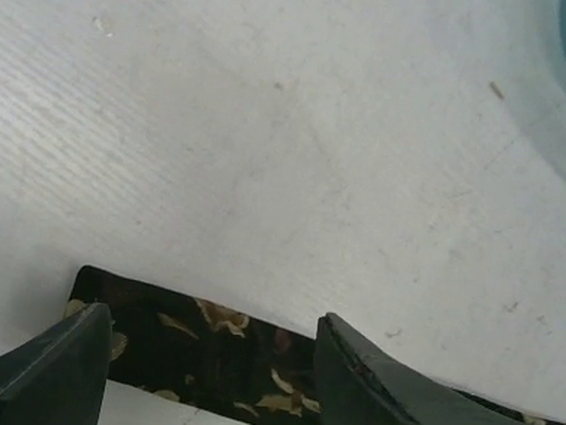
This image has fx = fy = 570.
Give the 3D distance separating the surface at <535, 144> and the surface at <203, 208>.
18.9 centimetres
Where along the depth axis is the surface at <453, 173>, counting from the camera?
28.3 centimetres
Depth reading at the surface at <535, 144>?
31.1 centimetres
